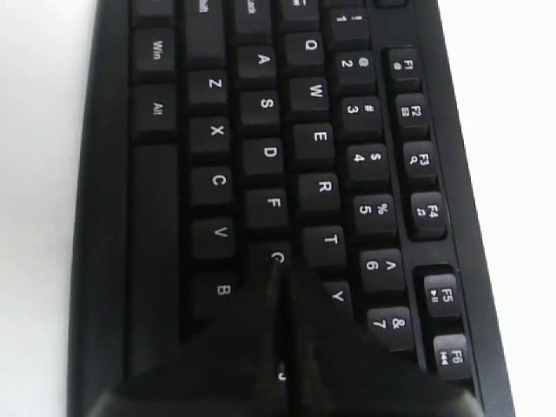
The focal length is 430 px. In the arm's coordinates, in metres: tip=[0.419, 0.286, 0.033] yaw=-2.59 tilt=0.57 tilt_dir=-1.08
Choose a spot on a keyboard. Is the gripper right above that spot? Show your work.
Keyboard: at (257, 130)
Spot straight below the gripper: (277, 306)
Offset right in the image ≈ -0.008 m
Offset up in the image ≈ 0.063 m
Image right, in the arm's axes = (cos(yaw), sin(yaw)) = (cos(-2.59), sin(-2.59)) = (-0.852, -0.524)
Image up, in the arm's axes = (-sin(yaw), cos(yaw)) = (0.524, -0.852)
Move = offset right × image right + offset up × image up = -0.008 × (-0.852, -0.524) + 0.063 × (0.524, -0.852) = (0.040, -0.049) m
New position = tip + move = (0.419, 0.286) + (0.040, -0.049) = (0.459, 0.237) m
Length of the move = √(0.040² + (-0.049)²) = 0.063 m
Lined up (within 0.02 m)? 0.063 ≥ 0.02, so no
